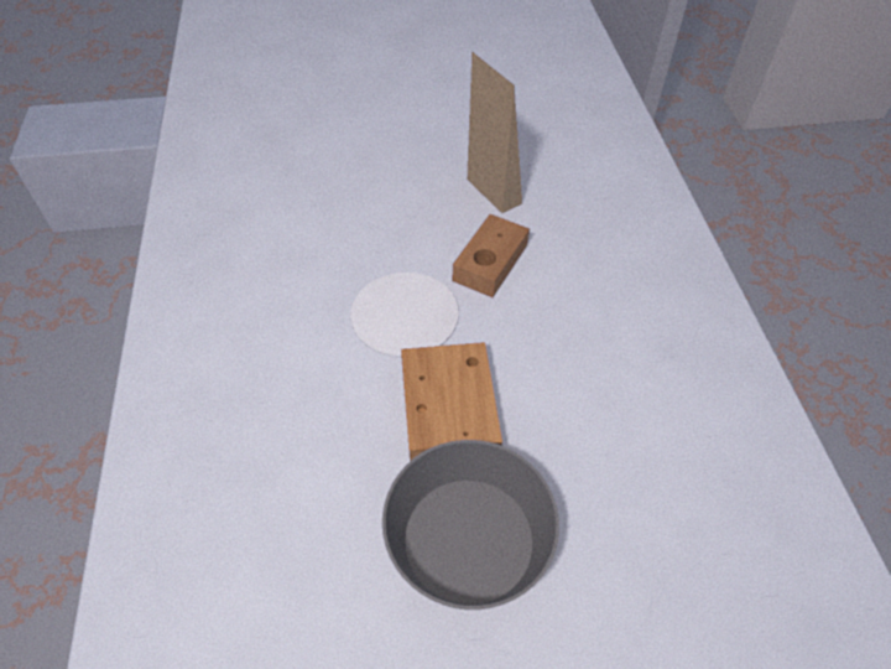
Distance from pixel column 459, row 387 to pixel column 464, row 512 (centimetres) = 10.7 cm
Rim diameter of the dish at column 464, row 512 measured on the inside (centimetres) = 12.4 cm
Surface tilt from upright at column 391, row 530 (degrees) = 18°
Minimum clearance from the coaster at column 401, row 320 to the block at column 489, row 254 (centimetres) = 1.1 cm
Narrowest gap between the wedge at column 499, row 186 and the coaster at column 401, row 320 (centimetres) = 12.4 cm
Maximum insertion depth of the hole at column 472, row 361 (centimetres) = 1.3 cm
